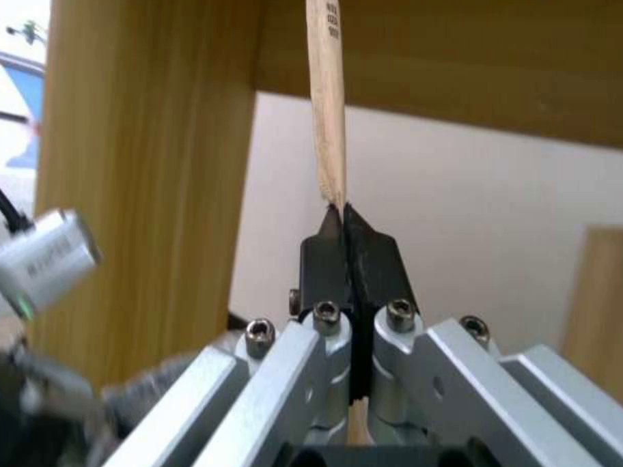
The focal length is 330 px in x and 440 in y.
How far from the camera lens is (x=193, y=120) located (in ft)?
1.976

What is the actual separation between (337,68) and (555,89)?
1.543ft

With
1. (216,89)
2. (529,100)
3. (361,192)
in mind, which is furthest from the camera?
(361,192)

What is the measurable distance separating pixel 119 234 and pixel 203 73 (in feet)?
0.852

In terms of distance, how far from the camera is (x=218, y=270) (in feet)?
2.426

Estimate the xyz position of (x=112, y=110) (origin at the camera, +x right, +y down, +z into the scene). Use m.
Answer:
(-0.291, -0.135, 0.477)

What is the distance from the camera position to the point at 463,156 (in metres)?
0.773

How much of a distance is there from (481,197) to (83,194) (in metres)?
0.778

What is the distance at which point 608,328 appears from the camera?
1.422ft

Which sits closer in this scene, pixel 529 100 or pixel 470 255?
pixel 529 100

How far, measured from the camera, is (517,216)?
2.386 ft

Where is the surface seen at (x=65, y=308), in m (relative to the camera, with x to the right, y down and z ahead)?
(-0.351, 0.080, 0.467)

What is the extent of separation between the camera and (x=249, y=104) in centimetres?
71.5

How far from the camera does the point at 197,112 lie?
0.605m

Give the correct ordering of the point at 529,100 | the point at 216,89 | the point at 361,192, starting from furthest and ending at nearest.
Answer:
1. the point at 361,192
2. the point at 216,89
3. the point at 529,100

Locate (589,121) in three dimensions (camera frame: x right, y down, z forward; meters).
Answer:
(0.383, -0.116, 0.445)

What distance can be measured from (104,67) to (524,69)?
1.985ft

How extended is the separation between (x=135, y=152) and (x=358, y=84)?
39.0 centimetres

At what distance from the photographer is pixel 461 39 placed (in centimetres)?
51.2

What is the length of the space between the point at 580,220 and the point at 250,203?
843mm

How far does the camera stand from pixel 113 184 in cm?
49.8

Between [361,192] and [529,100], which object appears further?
[361,192]

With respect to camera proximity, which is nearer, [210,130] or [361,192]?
[210,130]
